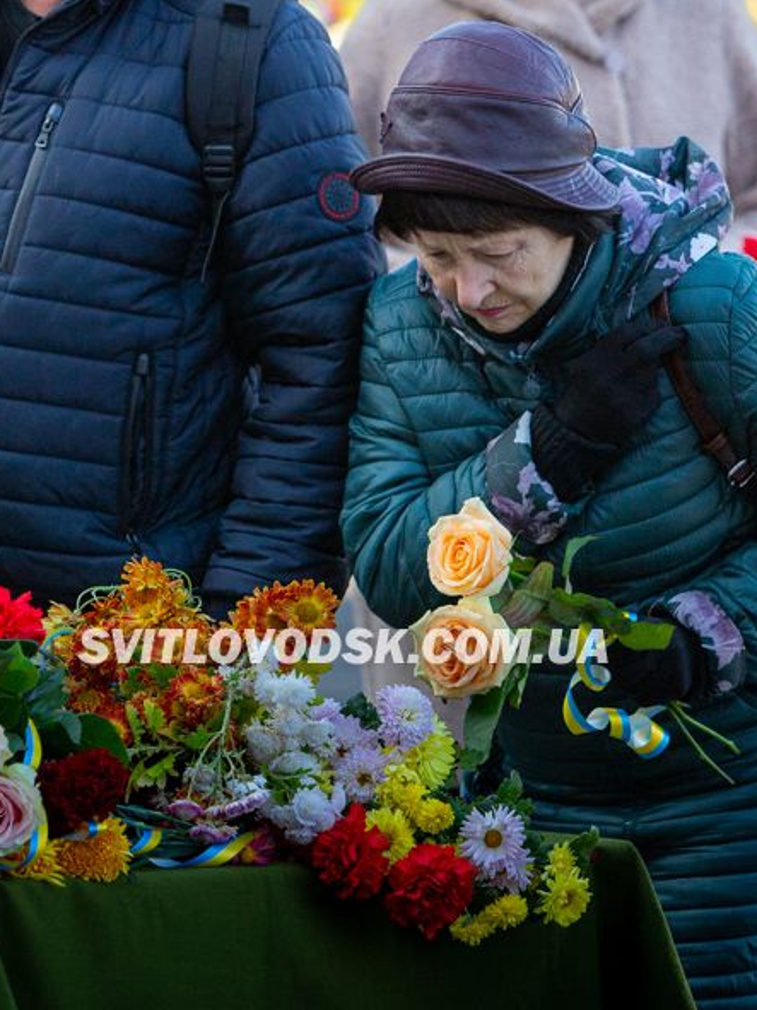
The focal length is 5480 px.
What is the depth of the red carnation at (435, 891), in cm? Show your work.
Edge pixels: (429, 842), (429, 939)
Physical size ~ 9.9 cm
Apparent size = 939 - 842 = 97 px
Depth = focal length * physical size / apparent size = 5480 * 9.9 / 97 = 559.3 cm
